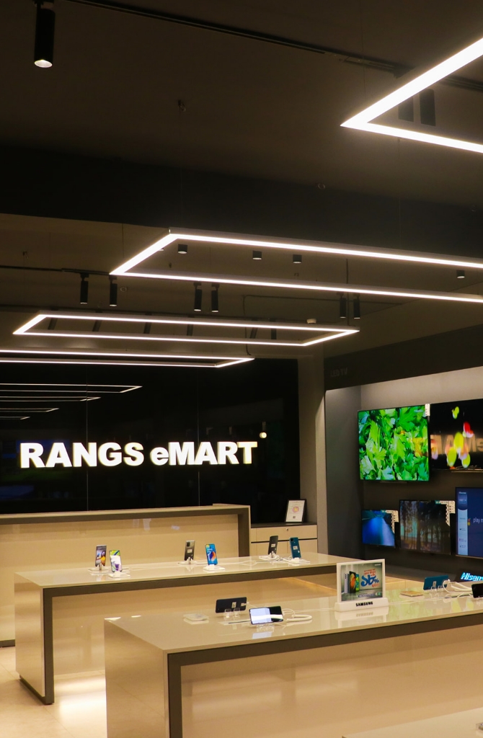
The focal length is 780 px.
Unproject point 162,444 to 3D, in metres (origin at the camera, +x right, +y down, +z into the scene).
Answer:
(-1.05, 1.00, 10.41)

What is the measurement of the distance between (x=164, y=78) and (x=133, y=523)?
5.14m

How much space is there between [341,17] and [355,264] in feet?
12.7

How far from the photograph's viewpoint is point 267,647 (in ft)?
12.5

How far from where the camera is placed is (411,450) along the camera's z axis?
30.0 ft

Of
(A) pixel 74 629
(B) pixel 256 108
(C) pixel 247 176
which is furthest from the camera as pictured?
(A) pixel 74 629

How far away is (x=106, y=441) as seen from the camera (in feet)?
32.8

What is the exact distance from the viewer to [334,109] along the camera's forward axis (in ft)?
14.6

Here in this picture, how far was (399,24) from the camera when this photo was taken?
143 inches

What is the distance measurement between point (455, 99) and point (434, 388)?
5.35 meters

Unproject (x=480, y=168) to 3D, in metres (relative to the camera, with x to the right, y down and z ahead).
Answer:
(1.68, -1.41, 5.48)

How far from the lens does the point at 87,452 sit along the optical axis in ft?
32.3

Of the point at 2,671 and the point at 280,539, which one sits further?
the point at 280,539

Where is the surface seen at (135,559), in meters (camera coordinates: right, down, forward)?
(-1.09, 1.96, 8.04)

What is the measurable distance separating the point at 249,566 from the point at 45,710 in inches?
76.2

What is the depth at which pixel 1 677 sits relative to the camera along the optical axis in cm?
660

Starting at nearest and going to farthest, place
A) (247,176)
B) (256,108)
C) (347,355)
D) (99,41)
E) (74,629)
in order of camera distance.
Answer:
(99,41) → (256,108) → (247,176) → (74,629) → (347,355)

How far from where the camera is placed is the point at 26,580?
6.29 meters

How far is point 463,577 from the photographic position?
24.5 feet

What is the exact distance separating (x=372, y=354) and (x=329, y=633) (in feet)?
19.2

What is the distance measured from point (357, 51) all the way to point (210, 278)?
161 centimetres

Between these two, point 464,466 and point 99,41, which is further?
point 464,466

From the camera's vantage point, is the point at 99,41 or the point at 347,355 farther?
the point at 347,355
